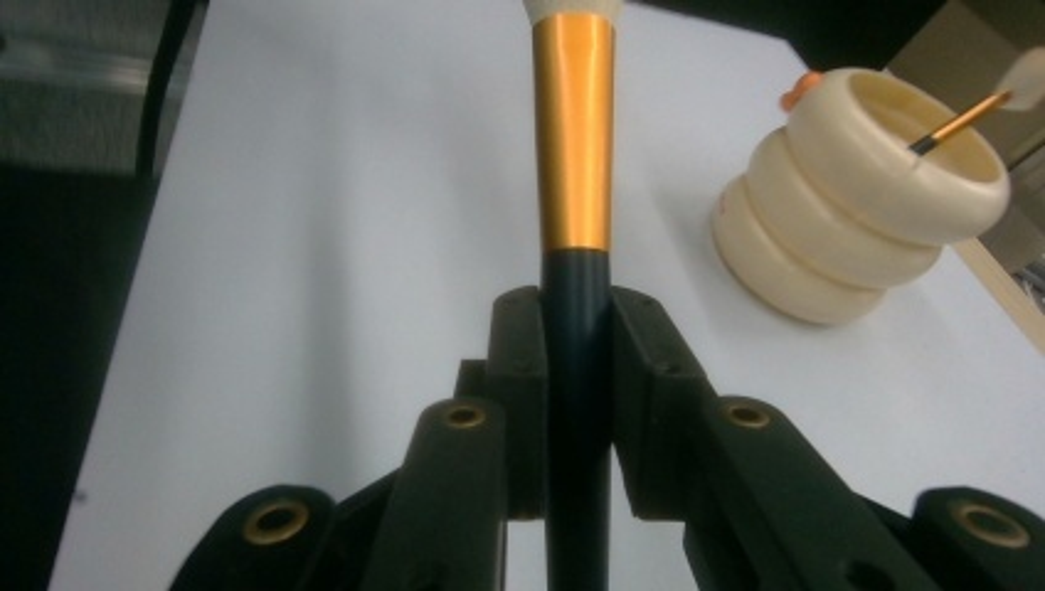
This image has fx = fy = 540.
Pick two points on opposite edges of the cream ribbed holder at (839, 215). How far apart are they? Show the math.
Real size ≈ 12.8 cm
Edge pixels: (762, 296), (947, 112)
Size in pixels = √((947 - 762)² + (296 - 112)²) = 261 px
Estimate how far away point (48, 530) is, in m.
0.150
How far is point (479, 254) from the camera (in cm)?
24.6
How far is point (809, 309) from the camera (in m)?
0.273
